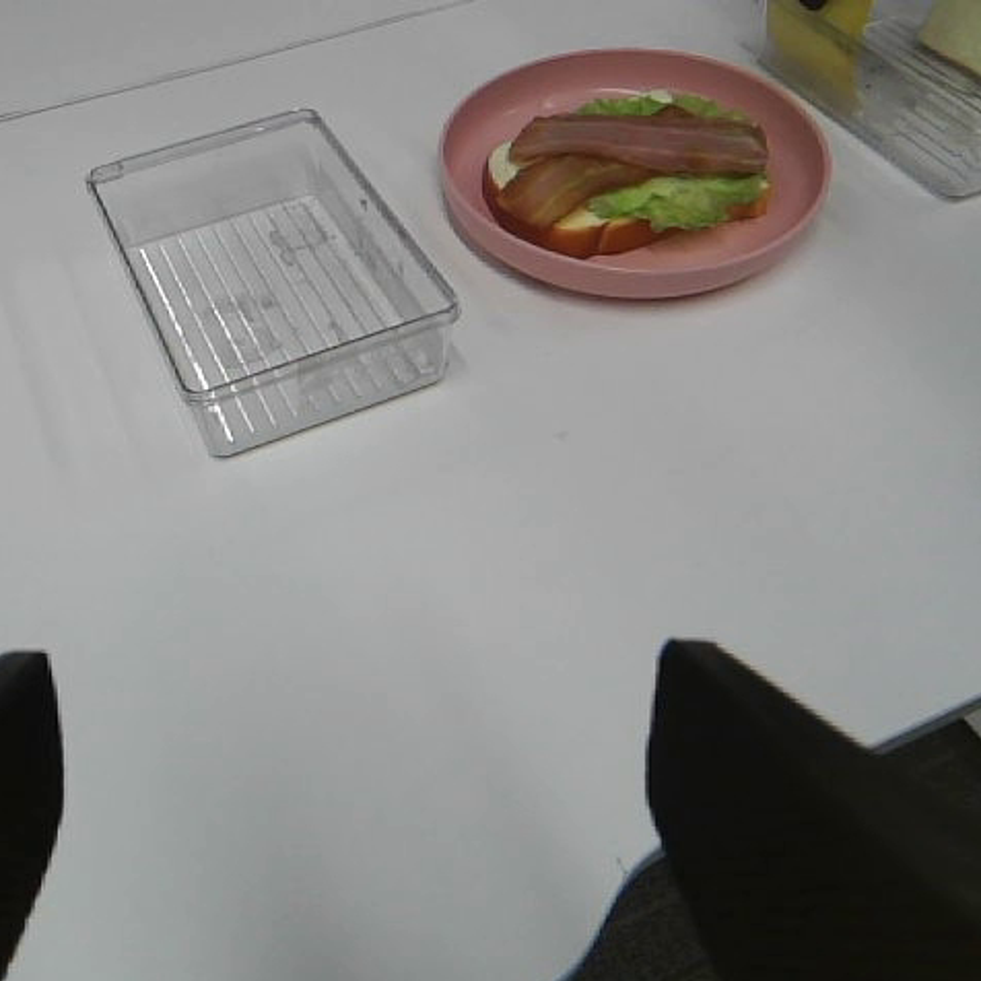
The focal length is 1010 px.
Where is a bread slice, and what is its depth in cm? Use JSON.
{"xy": [582, 235], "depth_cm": 53.3}
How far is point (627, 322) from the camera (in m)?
0.517
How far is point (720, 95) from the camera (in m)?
0.607
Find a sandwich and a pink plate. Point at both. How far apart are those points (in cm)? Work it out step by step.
Sandwich: at (609, 176), depth ≈ 54.1 cm
Pink plate: at (709, 258), depth ≈ 53.5 cm
Gap in the image plane ≈ 6.8 cm
Depth gap = 54.1 − 53.5 = 0.6 cm
Total distance = √(gap in the image plane² + depth gap²) = √(6.8² + 0.6²) = 6.8 cm
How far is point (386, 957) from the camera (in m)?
0.328
